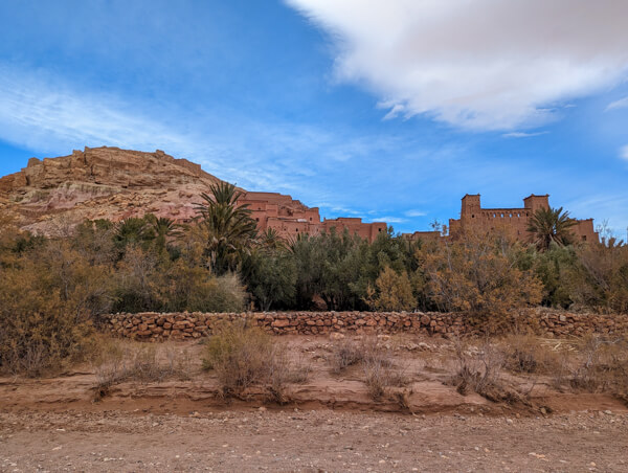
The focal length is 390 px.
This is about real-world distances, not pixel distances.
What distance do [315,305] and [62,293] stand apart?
1533 centimetres

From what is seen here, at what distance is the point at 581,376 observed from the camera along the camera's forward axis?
7133mm

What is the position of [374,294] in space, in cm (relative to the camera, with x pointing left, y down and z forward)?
(-256, 248, 1661)

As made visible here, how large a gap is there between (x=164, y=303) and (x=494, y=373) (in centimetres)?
1072

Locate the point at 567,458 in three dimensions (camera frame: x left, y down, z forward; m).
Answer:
(-2.94, 2.57, 4.51)

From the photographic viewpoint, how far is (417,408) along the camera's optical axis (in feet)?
20.5

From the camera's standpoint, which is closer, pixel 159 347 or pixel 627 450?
pixel 627 450

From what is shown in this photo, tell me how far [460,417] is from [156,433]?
4.54 meters

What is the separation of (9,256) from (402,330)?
12.4 metres

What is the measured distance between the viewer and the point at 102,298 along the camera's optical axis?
10.3 meters

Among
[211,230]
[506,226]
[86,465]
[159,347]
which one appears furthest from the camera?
[211,230]

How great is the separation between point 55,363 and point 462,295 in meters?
10.9

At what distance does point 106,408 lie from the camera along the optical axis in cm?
648

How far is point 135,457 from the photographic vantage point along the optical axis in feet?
15.0

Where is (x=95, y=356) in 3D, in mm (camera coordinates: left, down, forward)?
(4519, 2482, 8070)

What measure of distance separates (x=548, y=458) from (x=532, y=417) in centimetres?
179

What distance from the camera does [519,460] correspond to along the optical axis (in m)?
4.46

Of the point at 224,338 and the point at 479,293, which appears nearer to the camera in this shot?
the point at 224,338

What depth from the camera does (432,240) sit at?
1639 cm

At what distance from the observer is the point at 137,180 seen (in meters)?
64.4

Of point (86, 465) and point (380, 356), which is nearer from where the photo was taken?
point (86, 465)

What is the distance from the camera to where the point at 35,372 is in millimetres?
7379

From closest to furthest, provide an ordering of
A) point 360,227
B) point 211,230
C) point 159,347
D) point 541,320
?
point 159,347
point 541,320
point 211,230
point 360,227
